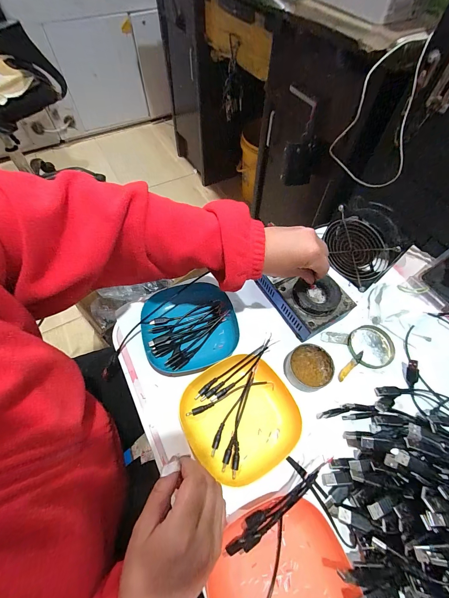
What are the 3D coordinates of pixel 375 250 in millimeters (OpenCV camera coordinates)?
(234, -76, 411)

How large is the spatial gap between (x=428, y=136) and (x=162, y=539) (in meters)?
0.651

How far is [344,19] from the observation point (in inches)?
17.40

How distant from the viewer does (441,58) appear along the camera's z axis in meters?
0.392

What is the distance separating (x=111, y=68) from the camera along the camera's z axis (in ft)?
4.604

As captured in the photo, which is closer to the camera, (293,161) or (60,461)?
(60,461)

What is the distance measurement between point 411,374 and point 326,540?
0.241 metres

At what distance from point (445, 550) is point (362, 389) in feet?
0.565

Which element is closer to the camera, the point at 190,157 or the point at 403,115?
the point at 403,115

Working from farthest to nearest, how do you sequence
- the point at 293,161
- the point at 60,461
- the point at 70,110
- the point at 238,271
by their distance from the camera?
the point at 70,110
the point at 293,161
the point at 238,271
the point at 60,461

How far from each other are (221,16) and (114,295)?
0.923m

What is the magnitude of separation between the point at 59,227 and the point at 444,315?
0.572m

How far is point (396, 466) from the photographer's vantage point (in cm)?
29.6

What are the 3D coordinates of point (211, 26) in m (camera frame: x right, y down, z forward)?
(-0.043, -0.922, 0.896)

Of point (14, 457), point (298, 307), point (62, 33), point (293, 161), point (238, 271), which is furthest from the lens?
point (62, 33)

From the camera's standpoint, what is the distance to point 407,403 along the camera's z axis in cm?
37.6

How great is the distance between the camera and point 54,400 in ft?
0.808

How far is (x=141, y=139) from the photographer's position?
1.554 meters

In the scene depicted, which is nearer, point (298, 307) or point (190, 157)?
point (298, 307)

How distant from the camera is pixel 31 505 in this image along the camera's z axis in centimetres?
20.1

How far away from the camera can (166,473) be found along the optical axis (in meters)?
0.251

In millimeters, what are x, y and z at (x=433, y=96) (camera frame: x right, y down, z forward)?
(327, -317, 414)

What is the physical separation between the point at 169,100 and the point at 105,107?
0.362 meters
